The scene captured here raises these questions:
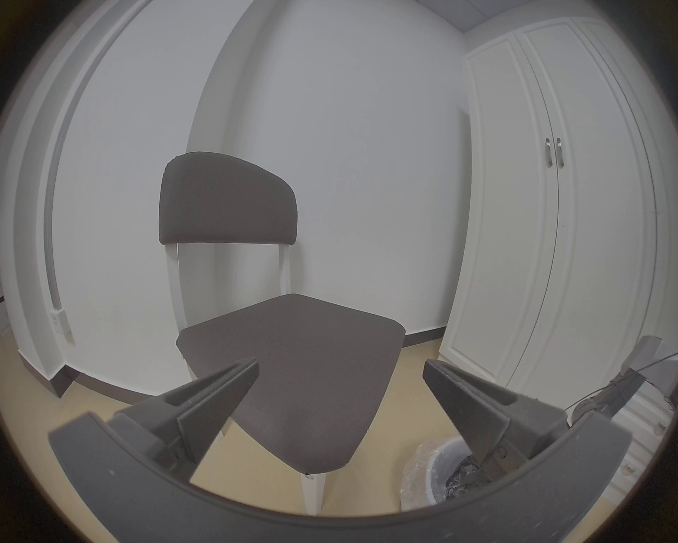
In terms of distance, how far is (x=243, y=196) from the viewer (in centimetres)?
38.4

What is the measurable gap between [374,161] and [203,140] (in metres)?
0.659

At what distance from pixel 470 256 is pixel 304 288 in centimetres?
76.7

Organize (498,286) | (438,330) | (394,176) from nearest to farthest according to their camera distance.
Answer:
(498,286) → (394,176) → (438,330)

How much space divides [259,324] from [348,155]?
0.718 m

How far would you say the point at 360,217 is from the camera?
771mm

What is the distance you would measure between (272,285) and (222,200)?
0.425 meters

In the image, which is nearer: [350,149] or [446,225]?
[350,149]

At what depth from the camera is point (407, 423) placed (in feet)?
1.763

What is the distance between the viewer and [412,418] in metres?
0.560

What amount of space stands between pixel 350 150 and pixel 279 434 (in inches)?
34.68

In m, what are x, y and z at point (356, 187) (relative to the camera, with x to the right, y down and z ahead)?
(0.076, -0.362, 0.735)

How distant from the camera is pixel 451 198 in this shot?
0.914 metres

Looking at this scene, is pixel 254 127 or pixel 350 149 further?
pixel 350 149

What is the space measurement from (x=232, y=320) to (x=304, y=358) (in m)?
0.195

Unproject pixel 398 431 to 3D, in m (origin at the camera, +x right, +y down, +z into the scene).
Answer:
(0.214, 0.571, 0.505)

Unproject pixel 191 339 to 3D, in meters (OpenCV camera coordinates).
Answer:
(-0.268, 0.121, 0.263)

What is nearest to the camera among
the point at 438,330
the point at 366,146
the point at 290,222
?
the point at 290,222

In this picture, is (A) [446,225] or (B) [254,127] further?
(A) [446,225]

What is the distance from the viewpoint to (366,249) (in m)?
0.815

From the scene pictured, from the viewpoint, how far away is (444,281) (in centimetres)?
103.8

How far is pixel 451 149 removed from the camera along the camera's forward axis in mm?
840

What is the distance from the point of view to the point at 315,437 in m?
0.147
